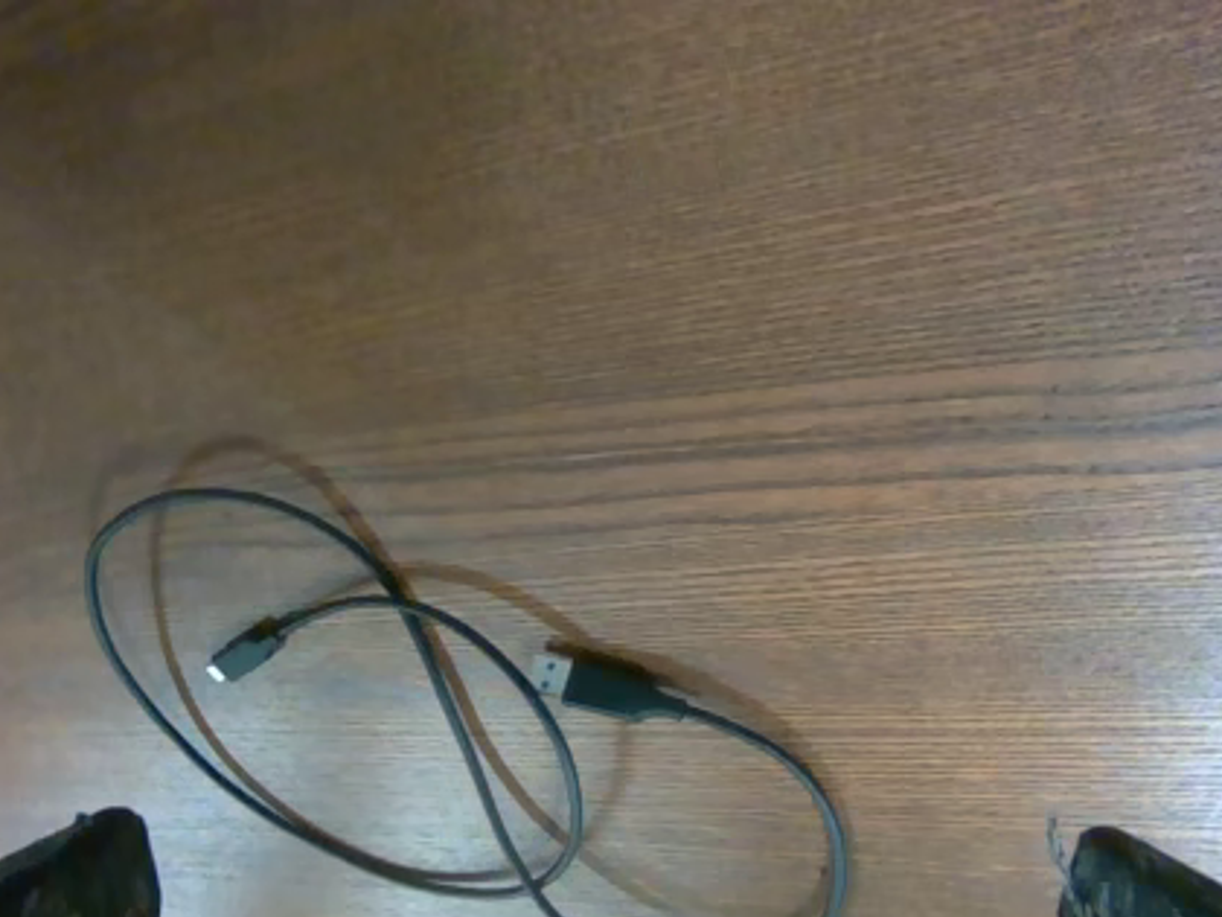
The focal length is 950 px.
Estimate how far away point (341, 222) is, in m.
0.27
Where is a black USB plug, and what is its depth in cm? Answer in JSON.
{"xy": [603, 685], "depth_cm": 28.6}
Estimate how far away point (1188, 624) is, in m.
0.23
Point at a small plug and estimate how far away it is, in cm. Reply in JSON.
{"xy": [254, 644], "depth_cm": 33.1}
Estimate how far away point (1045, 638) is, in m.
0.25
